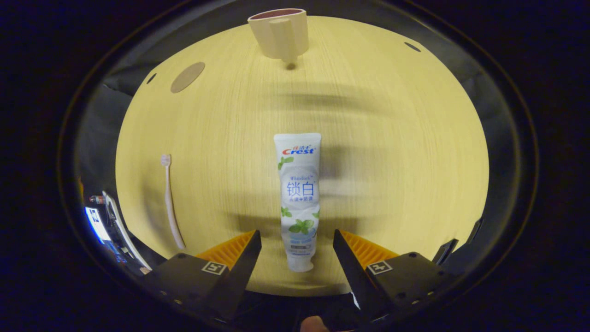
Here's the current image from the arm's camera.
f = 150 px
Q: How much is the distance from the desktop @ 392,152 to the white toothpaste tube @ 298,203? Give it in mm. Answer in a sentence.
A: The real-world distance between the desktop @ 392,152 and the white toothpaste tube @ 298,203 is approximately 127 mm.
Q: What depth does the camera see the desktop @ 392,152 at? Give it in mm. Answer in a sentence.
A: As far as I can tell, the desktop @ 392,152 is 149 mm from the camera.
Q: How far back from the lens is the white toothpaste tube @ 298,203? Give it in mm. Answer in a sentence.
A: As far as I can tell, the white toothpaste tube @ 298,203 is 129 mm from the camera.
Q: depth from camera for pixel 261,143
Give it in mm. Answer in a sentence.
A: From the viewpoint of this photo, pixel 261,143 is 162 mm away.
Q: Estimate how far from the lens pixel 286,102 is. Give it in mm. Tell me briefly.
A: Pixel 286,102 has a depth from the camera of 163 mm.
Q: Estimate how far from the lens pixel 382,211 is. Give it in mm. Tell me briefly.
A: The camera is separated from pixel 382,211 by 146 mm.
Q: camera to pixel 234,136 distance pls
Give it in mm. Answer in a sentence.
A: Seen from the camera, pixel 234,136 lies at a depth of 166 mm.
